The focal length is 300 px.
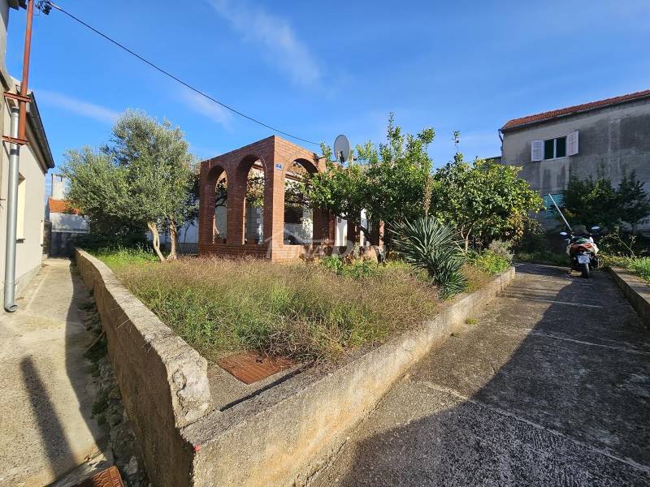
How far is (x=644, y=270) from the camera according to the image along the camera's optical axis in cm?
634

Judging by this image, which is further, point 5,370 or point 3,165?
point 3,165

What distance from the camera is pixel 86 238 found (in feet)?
51.1

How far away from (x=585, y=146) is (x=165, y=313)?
70.3 ft

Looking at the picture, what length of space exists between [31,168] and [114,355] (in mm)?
7218

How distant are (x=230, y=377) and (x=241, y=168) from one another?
7658 mm

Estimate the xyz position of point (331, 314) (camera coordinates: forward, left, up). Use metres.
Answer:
(2.56, -0.05, -0.62)

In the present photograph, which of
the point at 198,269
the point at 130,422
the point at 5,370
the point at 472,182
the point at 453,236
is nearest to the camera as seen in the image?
the point at 130,422

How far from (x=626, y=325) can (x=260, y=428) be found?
16.5 ft

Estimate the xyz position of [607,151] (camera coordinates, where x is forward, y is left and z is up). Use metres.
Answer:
(15.56, -14.86, 4.85)

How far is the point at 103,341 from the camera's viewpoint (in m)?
3.58

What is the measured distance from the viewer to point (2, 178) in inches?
186

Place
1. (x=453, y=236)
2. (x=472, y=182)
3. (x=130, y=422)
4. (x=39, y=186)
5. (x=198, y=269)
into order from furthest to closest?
(x=39, y=186)
(x=472, y=182)
(x=453, y=236)
(x=198, y=269)
(x=130, y=422)

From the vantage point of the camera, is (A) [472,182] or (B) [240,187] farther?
(B) [240,187]

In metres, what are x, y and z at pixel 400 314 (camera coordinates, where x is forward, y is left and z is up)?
(2.88, -0.73, -0.69)

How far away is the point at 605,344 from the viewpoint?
3.36 m

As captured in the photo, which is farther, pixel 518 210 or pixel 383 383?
pixel 518 210

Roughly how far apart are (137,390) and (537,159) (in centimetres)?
2162

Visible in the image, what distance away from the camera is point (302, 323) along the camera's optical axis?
242 cm

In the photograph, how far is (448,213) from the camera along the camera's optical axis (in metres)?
7.00

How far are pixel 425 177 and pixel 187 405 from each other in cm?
644

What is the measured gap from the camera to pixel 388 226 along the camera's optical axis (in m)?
7.86

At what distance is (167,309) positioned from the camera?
287 cm
